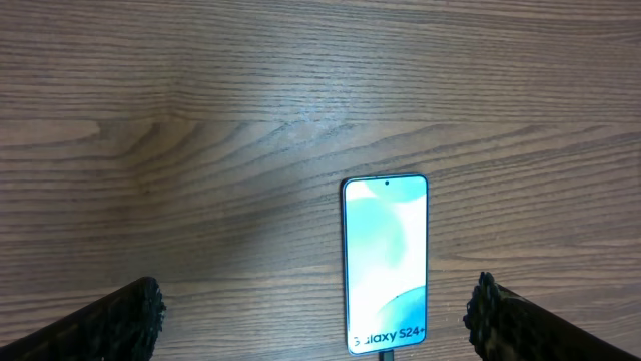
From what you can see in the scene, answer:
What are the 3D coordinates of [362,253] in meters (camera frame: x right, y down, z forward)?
(0.034, 0.060, 0.273)

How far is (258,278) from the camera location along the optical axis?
26.8 centimetres

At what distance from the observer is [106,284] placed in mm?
243

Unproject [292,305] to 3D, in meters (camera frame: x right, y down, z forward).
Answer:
(-0.024, 0.106, 0.277)

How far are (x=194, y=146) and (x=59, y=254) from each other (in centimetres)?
12.4

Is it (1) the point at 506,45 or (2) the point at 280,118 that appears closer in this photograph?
(2) the point at 280,118

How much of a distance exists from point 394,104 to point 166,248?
0.703 feet

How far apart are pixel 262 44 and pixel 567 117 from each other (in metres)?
0.291

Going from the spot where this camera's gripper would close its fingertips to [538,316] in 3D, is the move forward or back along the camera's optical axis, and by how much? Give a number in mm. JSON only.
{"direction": "back", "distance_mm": 23}

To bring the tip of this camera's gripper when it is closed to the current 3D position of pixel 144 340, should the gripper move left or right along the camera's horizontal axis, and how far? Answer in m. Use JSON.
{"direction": "left", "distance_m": 0.047}

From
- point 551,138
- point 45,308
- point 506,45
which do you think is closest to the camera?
point 45,308

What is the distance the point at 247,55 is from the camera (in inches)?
9.53

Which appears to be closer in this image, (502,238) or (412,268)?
(412,268)

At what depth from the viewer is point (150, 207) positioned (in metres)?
0.242

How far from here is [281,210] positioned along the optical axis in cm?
26.4

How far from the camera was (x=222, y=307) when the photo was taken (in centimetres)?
26.5

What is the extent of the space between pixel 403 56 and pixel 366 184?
109 mm

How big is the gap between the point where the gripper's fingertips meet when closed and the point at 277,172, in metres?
0.171

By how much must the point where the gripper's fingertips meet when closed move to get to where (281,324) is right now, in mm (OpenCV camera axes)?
(-33, 89, 182)

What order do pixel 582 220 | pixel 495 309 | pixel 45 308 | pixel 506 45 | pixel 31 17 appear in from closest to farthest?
pixel 495 309, pixel 31 17, pixel 45 308, pixel 506 45, pixel 582 220

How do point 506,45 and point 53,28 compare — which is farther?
point 506,45

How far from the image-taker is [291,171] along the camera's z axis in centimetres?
26.1

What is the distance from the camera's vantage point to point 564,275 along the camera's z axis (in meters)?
0.336

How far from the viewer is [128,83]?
228 mm

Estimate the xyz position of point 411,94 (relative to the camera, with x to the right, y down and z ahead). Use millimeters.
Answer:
(75, -72, 273)

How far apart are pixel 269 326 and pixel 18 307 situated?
0.183m

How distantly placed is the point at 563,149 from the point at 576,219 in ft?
0.246
